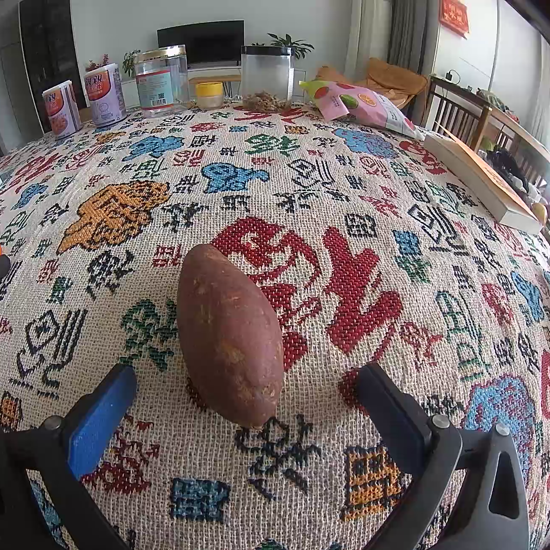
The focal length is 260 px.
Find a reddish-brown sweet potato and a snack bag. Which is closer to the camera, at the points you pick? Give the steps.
Reddish-brown sweet potato: pixel (228, 323), depth: about 8.7 cm
Snack bag: pixel (336, 100), depth: about 28.4 cm
Comparison: 8.7 < 28.4
Closer: reddish-brown sweet potato
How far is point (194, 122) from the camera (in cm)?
31.1
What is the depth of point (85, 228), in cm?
17.0
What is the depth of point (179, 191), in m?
0.196
